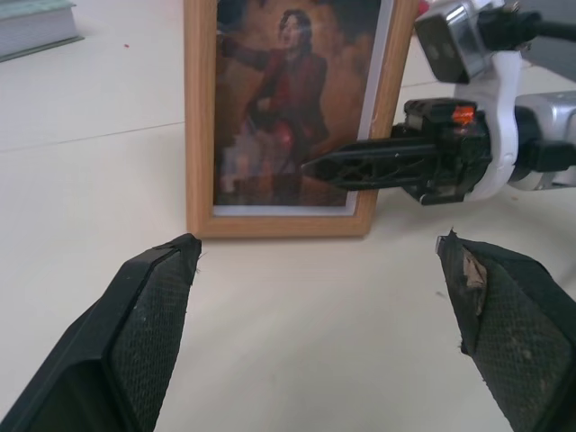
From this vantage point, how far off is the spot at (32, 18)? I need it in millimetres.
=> Its depth is about 342 mm.
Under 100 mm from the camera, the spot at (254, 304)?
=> no
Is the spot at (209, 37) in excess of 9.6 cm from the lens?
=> yes
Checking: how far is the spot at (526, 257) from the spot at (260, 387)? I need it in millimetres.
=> Roughly 127 mm in a straight line.
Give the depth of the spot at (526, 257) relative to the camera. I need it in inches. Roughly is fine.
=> 3 in, roughly.
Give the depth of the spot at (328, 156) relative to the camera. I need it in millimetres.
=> It's about 202 mm away.
